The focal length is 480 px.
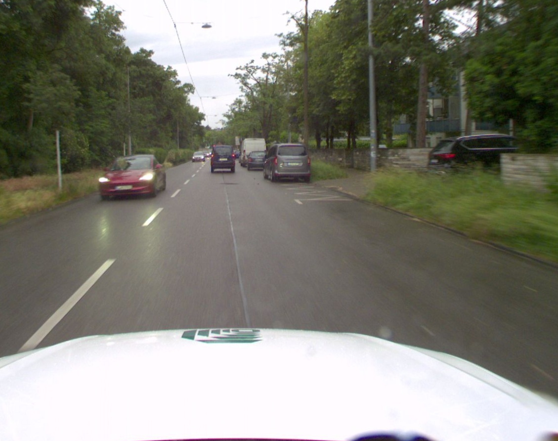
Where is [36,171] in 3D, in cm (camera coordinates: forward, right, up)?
(2611, -1416, 271)

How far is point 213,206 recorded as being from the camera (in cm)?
1266

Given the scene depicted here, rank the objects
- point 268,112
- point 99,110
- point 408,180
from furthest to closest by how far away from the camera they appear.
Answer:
point 268,112, point 99,110, point 408,180

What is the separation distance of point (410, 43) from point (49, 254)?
1939cm

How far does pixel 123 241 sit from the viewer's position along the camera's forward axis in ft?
25.7

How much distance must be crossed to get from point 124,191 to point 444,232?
1008cm

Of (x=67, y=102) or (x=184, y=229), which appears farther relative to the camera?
(x=67, y=102)

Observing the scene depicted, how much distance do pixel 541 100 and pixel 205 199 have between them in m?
9.66

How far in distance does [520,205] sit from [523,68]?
7.22m

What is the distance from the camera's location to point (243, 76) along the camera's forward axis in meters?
53.8

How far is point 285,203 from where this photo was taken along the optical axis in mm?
13563

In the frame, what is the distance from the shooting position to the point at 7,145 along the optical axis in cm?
2465

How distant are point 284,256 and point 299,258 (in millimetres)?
246

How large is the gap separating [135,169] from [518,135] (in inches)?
469

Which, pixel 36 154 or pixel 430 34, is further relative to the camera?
pixel 36 154

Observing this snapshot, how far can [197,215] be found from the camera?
1109 centimetres

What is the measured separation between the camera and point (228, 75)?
54.1 m

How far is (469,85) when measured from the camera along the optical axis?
600 inches

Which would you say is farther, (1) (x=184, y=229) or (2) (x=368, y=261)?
(1) (x=184, y=229)

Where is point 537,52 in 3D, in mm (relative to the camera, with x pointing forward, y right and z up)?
(12758, 6507, 4292)

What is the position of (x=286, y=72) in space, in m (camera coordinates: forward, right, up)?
(43.53, 0.53, 13.51)

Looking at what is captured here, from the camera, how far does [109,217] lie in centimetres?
1073

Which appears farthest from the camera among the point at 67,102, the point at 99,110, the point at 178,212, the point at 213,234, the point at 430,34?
the point at 99,110
